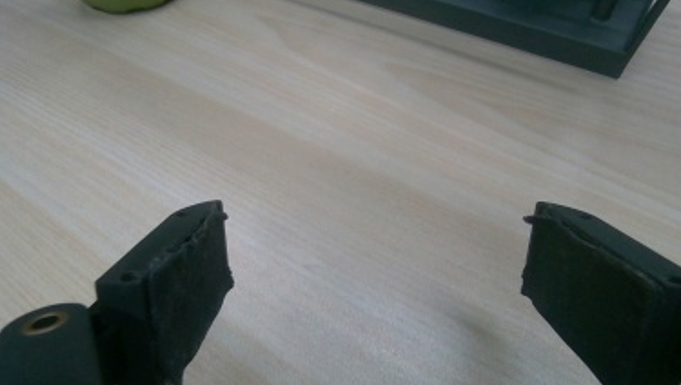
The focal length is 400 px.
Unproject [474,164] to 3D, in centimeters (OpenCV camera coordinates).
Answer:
(5.4, -1.1, 15.9)

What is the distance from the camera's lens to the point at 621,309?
67 millimetres

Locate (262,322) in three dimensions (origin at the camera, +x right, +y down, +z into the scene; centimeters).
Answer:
(-2.4, 4.0, 12.1)

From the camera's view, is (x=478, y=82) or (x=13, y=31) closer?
(x=478, y=82)

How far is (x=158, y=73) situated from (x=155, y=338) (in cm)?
17.1

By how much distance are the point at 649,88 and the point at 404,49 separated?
0.386 feet

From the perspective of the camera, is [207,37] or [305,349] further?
[207,37]

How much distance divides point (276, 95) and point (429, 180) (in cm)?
8.3

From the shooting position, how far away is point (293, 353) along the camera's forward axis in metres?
0.115

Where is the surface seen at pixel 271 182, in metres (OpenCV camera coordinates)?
(-0.027, -0.004, 0.154)

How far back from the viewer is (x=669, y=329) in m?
0.062

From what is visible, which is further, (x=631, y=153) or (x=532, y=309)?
(x=631, y=153)

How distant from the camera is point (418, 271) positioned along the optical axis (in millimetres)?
131

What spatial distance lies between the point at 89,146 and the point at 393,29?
0.533 ft

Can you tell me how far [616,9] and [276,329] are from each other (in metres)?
0.213

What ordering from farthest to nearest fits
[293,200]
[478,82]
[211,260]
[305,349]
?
[478,82] > [293,200] > [305,349] > [211,260]

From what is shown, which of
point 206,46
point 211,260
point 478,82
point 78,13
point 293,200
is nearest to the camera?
point 211,260

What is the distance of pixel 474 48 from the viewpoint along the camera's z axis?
20.8cm

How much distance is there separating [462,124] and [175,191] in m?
0.122

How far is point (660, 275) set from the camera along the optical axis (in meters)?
0.062

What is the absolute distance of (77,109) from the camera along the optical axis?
0.598 ft

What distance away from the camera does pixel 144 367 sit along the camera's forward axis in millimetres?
63

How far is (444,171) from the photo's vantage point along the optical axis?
157mm
